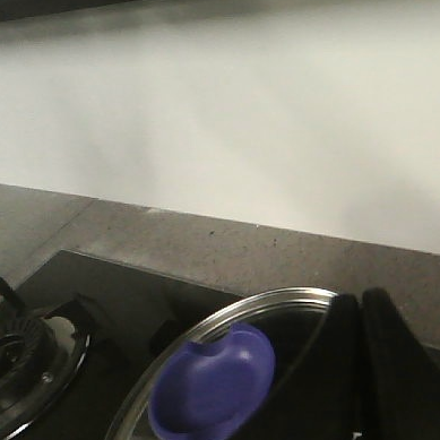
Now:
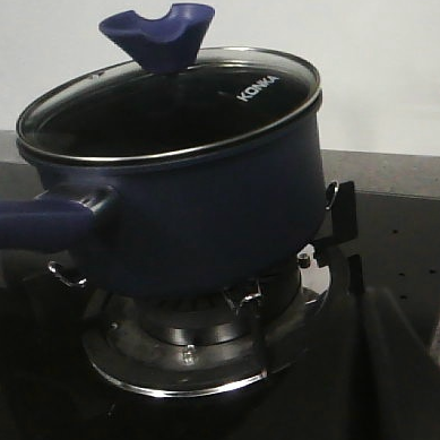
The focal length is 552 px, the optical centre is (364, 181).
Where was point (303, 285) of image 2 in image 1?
out of view
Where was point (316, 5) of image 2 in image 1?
[412, 124]
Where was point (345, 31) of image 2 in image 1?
out of view
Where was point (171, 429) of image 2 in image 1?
out of view
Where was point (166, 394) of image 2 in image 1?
out of view
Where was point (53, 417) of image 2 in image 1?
out of view
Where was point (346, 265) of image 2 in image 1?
out of view
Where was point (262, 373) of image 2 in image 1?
out of view
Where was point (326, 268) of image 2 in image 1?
out of view
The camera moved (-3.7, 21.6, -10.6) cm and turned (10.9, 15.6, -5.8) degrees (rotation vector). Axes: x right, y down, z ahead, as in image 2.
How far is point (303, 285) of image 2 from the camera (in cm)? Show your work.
Same point in image 1: out of view, so can't triangulate
Depth by eye ≈ 38.8 cm
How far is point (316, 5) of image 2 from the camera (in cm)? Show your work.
Same point in image 1: (412, 124)
Lens distortion: small
Without the rotation = (412, 124) rotated by (-10.9, -15.6, 5.8) degrees = (260, 227)
Disparity in y = 227 - 5 = 222 px
Pixels from centre = 227 - 181 = 46 px
Depth = (focal length * move down - pixels from centre * move ahead) / disparity = (552 * 21.6 - 46 * (-10.6)) / 222 = (11923.2 - (-487.6)) / 222 = 12410.8 / 222 = 55.9 cm
